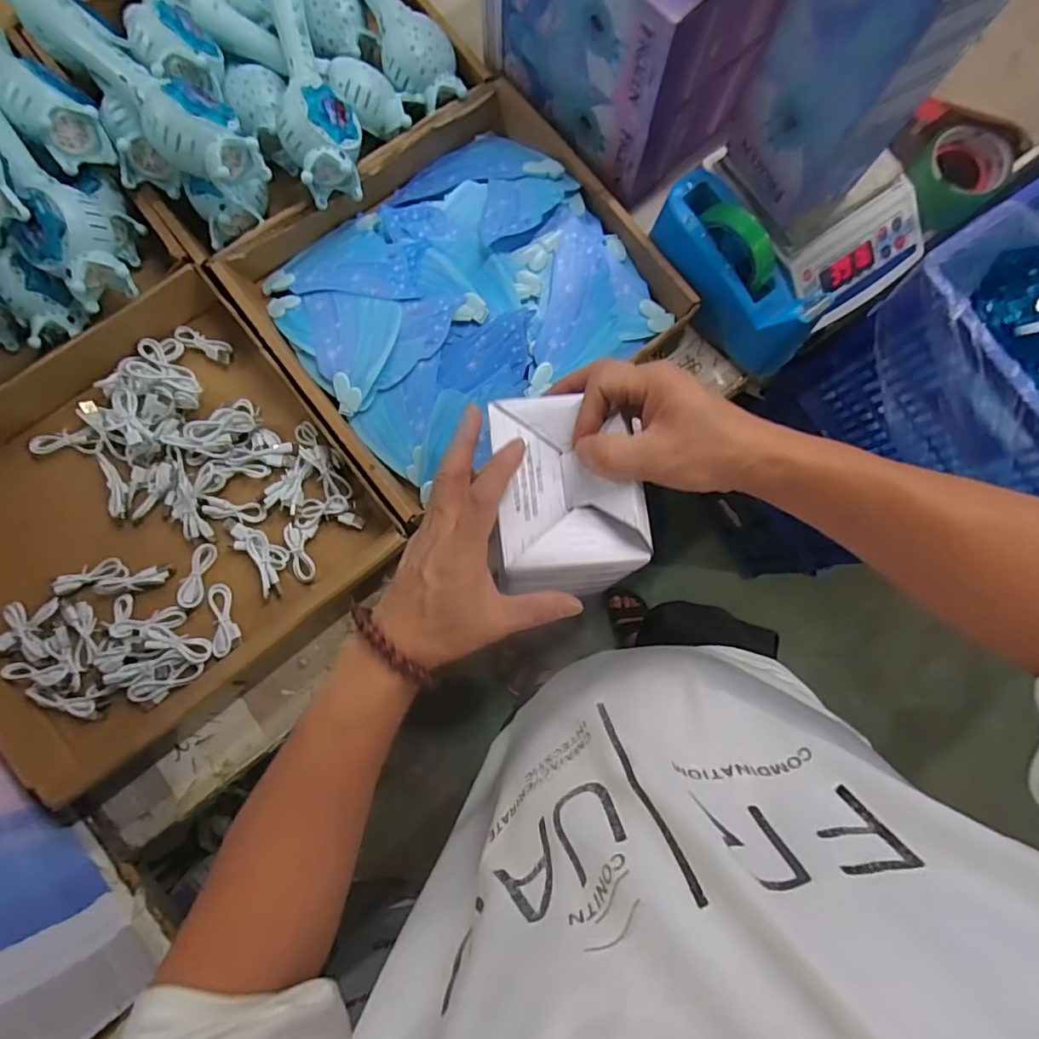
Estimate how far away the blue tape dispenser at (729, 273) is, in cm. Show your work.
Edges: (667, 195), (800, 348)
Physical span: about 21.0 cm
Apparent span = sqrt((800 - 667)^2 + (348 - 195)^2) = 203 px
Focal length: about 550 px
Distance = focal length * physical span / apparent span = 550 * 21.0 / 203 = 56.9 cm
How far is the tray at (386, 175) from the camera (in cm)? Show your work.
Edges: (305, 397), (611, 193)
Physical span: about 39.0 cm
Apparent span = sqrt((611 - 305)^2 + (397 - 193)^2) = 368 px
Distance = focal length * physical span / apparent span = 550 * 39.0 / 368 = 58.3 cm
